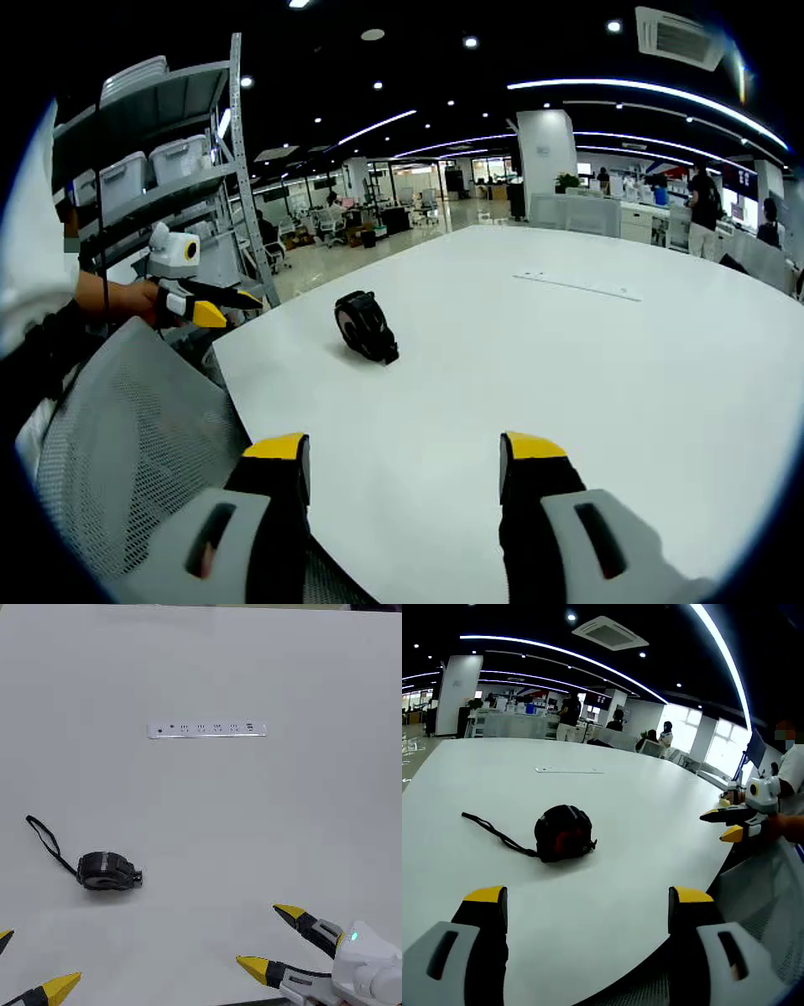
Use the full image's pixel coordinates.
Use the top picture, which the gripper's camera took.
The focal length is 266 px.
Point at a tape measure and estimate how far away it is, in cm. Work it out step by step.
Location: (365, 327)
Opposite edges: (349, 295), (379, 361)
Apparent size = √((379 − 349)² + (361 − 295)²) = 72 px
True size ≈ 9.9 cm
Distance = focal length × true size ÷ apparent size = 266 × 9.9 ÷ 72 = 36.6 cm
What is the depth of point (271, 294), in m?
1.011
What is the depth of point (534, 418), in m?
0.228
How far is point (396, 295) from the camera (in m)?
0.566
